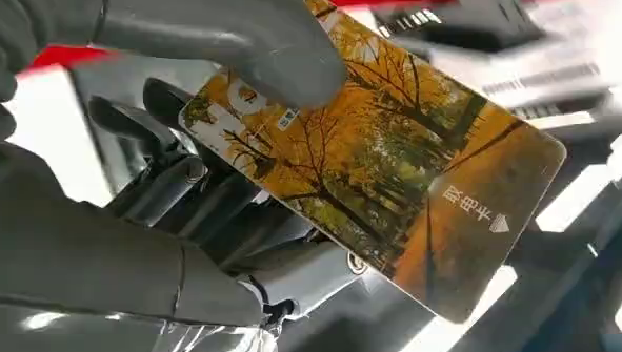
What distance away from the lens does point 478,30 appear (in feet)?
3.885

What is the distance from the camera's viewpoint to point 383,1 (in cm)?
108.8

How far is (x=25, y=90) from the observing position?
8.276 feet

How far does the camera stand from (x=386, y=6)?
3.620ft
